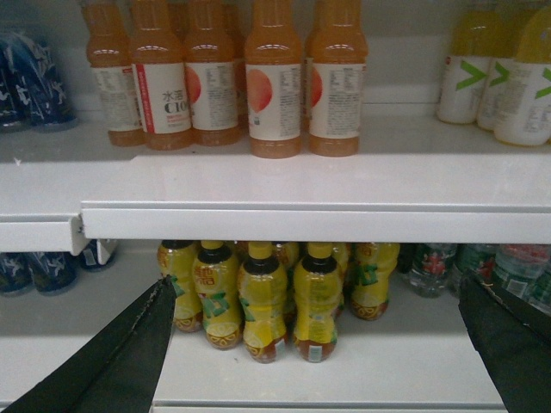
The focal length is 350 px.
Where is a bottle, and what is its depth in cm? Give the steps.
Location: (272, 45)
Endpoints: (247, 79), (300, 79)
Size in the image = 300 - 247 = 53 px
Real size ≈ 5.7 cm
Distance from the camera = focal length · real size / size in the image = 350 · 5.7 / 53 = 37.6 cm
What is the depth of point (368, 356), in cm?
52.1
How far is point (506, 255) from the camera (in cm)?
50.9
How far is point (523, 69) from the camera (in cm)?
40.8
